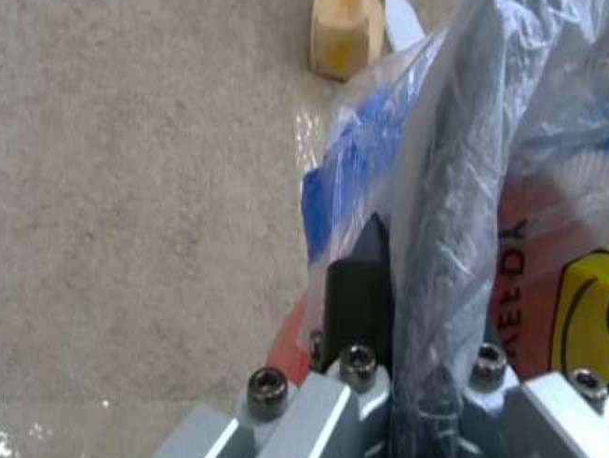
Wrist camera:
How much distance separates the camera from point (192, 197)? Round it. Maybe 19 in.
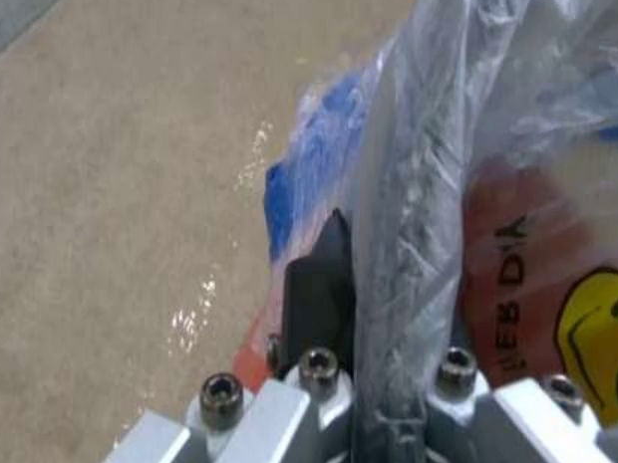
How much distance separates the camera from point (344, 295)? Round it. Maybe 4 in.
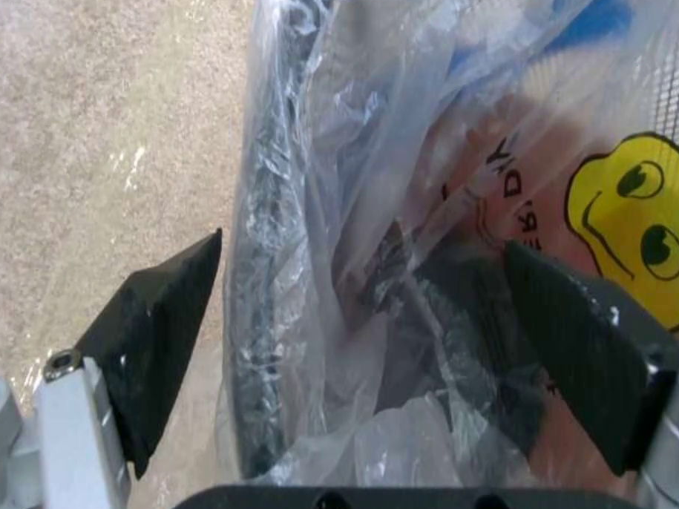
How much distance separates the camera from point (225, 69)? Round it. Maybe 14 in.
